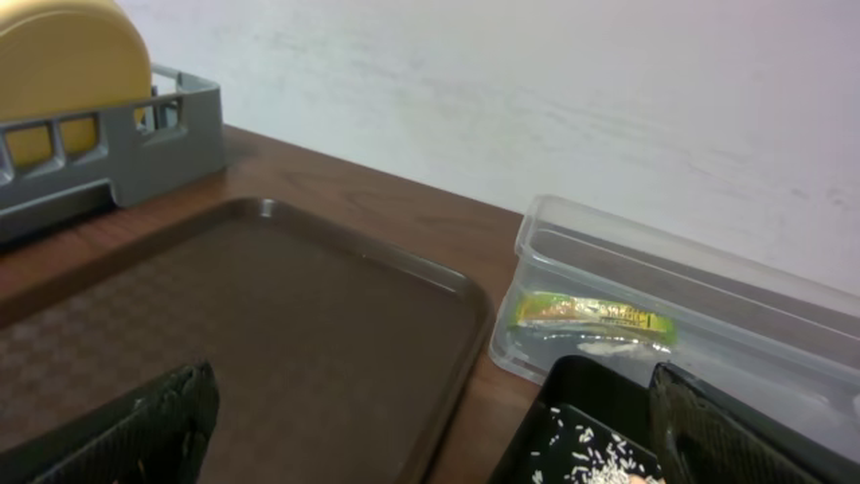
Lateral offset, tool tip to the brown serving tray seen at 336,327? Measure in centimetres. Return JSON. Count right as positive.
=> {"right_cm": -7.3}
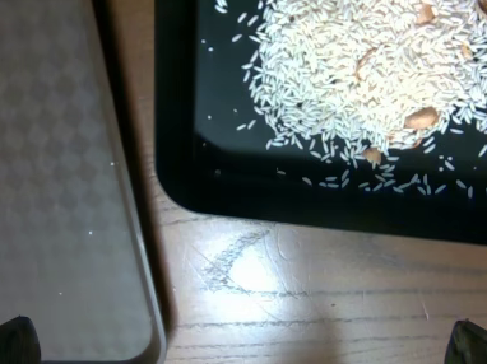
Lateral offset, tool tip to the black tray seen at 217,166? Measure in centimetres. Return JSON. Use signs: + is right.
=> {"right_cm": -1.3}
